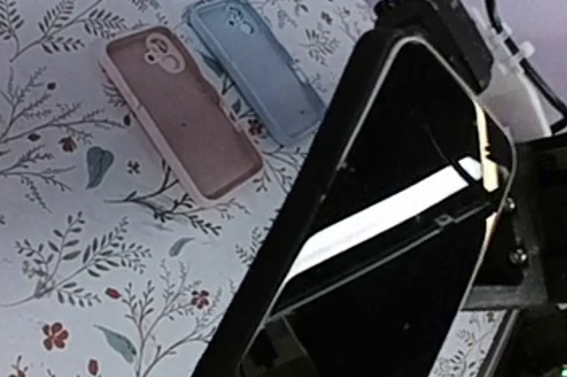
With 12 o'clock as straight ahead, which is closer to the direction of the pink case at (179, 113) for a viewer in front of the camera looking back at it: 3 o'clock or 9 o'clock?
3 o'clock
Is it true that the pink case at (179, 113) is anywhere but the right half of the image?
yes
